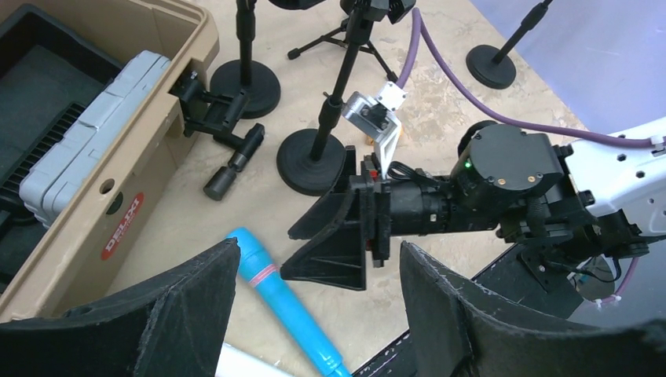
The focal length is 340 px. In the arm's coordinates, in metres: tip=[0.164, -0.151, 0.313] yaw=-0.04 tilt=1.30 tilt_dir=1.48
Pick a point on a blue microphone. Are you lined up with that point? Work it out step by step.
Blue microphone: pixel (287, 309)
Where the gripper would land if it went straight down: (279, 314)
Gap right in the picture: about 0.010 m
Gap up in the picture: about 0.006 m
Picture right, in the arm's axes = (cos(yaw), sin(yaw)) = (cos(-0.04), sin(-0.04)) = (0.999, -0.040)
Picture up, in the arm's axes = (-sin(yaw), cos(yaw)) = (0.040, 0.999)
Move = gap right * picture right + gap up * picture up = 0.010 * (0.999, -0.040) + 0.006 * (0.040, 0.999) = (0.010, 0.006) m
Target = tip + move = (0.164, -0.151) + (0.010, 0.006) = (0.174, -0.145) m
Distance to move = sqrt(0.010^2 + 0.006^2) = 0.012 m
Lined up (within 0.02 m)? 0.012 < 0.02, so yes
